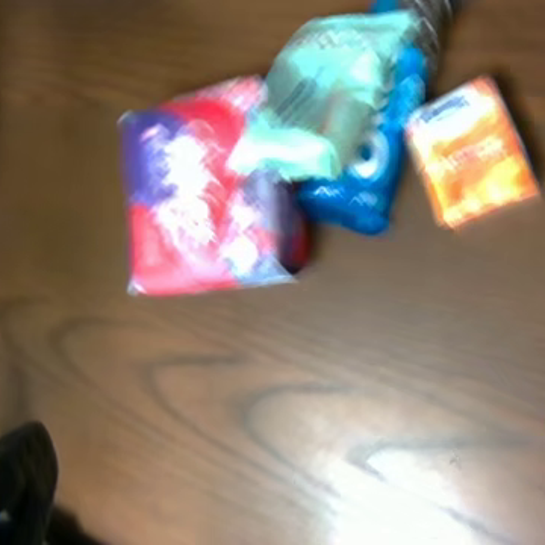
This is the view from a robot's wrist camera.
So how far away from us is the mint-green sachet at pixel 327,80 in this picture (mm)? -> That's 295 mm.
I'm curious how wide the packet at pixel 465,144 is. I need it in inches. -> roughly 2.1 in
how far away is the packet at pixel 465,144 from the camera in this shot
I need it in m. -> Around 0.278 m.
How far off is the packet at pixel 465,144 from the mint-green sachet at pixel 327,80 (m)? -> Around 0.089 m, point to point.
